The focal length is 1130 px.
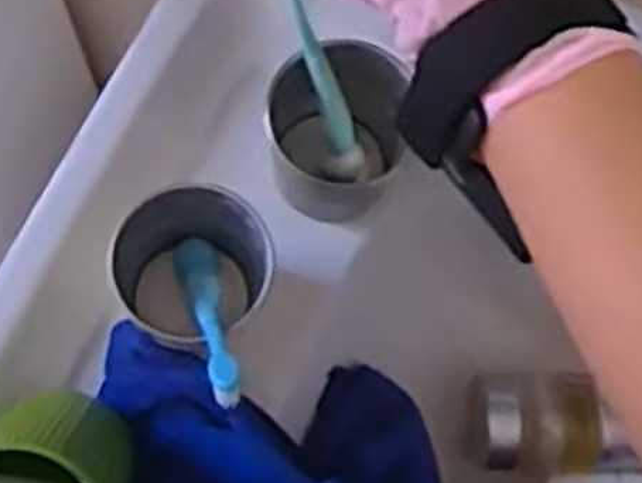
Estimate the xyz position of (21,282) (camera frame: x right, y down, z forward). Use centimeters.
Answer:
(-15.3, 2.1, 56.7)

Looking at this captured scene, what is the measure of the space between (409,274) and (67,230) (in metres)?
0.20

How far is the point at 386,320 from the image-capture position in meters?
0.66

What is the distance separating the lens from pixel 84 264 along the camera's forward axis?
0.58 metres

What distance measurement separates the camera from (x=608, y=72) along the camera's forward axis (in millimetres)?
317

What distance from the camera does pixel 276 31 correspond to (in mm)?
623

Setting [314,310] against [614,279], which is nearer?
[614,279]

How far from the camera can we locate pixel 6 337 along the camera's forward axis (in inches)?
22.25

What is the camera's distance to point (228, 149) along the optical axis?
2.029 ft

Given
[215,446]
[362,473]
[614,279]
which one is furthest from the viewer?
[362,473]

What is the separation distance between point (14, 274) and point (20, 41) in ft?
0.94

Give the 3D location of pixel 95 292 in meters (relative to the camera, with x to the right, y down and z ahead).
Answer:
(-0.119, 0.027, 0.591)

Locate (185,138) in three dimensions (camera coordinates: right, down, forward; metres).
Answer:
(-0.074, -0.056, 0.611)

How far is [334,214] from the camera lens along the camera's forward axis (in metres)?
0.62

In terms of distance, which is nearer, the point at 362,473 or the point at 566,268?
the point at 566,268

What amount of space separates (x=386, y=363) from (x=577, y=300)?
362 millimetres

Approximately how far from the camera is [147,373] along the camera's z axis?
1.884 feet

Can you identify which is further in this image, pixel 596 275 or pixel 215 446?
pixel 215 446

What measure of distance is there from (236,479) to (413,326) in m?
0.17

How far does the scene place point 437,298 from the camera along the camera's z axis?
67.5 centimetres

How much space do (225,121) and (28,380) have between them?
17.5 centimetres

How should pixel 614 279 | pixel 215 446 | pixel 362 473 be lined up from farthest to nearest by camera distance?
pixel 362 473
pixel 215 446
pixel 614 279

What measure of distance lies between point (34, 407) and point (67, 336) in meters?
0.04
